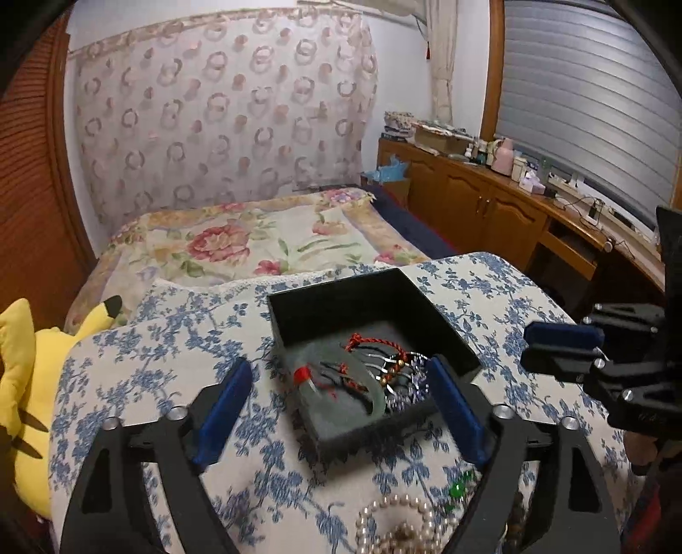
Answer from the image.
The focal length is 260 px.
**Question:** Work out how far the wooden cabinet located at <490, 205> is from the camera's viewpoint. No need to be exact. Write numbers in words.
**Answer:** one hundred twenty-three centimetres

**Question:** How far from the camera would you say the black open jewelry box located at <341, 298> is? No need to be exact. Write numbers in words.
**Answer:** twenty-four centimetres

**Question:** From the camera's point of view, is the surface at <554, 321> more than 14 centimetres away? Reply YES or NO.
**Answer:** YES

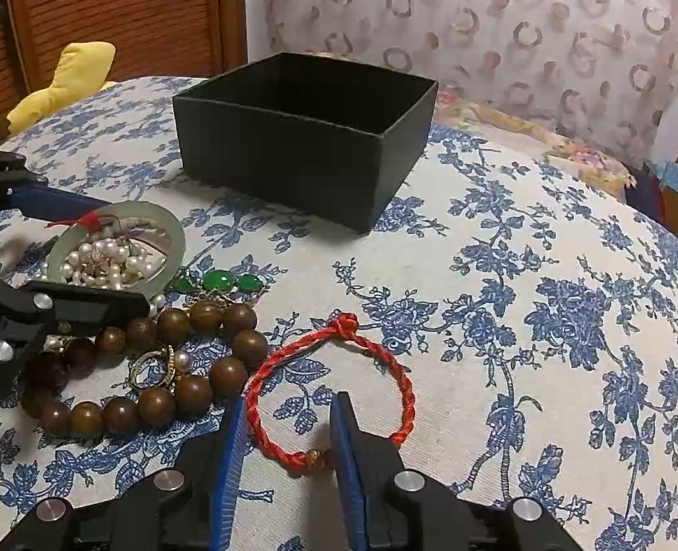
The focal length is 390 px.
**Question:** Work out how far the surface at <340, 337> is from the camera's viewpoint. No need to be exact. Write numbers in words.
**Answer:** sixteen centimetres

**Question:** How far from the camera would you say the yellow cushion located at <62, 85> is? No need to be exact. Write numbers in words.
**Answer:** forty-nine centimetres

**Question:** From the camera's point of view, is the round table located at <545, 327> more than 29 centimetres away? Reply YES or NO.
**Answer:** NO

